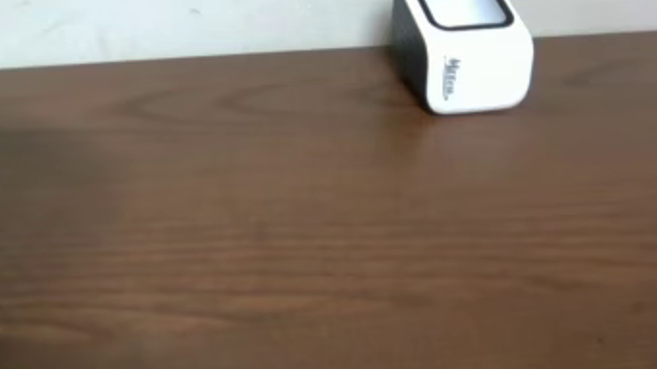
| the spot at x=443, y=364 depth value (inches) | 12.2 |
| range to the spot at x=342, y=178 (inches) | 17.0 |
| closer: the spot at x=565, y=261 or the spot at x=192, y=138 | spot at x=565, y=261 |
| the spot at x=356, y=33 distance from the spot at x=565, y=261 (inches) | 12.6 |
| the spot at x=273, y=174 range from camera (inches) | 16.9 |
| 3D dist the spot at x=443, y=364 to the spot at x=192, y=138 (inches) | 10.0 |
